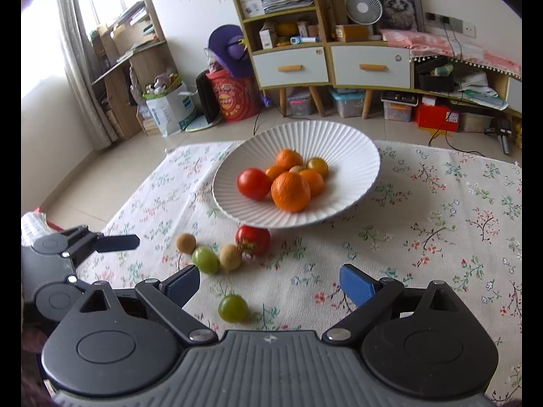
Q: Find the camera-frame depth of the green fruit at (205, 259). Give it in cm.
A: The camera's distance to the green fruit at (205, 259) comes out to 23 centimeters.
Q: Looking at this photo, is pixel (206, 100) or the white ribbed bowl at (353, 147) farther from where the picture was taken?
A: When pixel (206, 100) and the white ribbed bowl at (353, 147) are compared by camera distance, the farther is pixel (206, 100).
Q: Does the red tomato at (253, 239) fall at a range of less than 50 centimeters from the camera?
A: yes
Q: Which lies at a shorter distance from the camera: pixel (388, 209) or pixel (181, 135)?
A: Depth-wise, of pixel (388, 209) and pixel (181, 135), the nearer is pixel (388, 209).
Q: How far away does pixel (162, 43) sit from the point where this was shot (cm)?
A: From where the picture was taken, pixel (162, 43) is about 127 centimeters away.
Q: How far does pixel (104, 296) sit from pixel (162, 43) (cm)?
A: The distance of pixel (162, 43) from pixel (104, 296) is about 192 centimeters.
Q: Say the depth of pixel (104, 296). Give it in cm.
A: The camera depth at pixel (104, 296) is 7 centimeters.
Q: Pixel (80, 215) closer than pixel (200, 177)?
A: no
